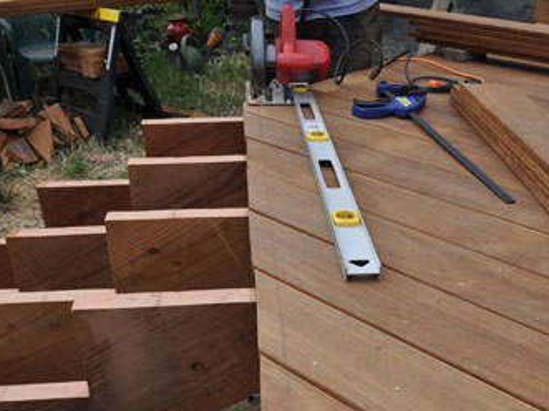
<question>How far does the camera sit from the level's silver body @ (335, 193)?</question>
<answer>191.2 cm</answer>
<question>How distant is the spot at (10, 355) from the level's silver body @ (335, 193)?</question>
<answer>82.4 cm</answer>
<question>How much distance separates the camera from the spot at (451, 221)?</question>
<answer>185.4 cm</answer>
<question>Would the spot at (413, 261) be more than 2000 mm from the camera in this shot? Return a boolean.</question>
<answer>False</answer>
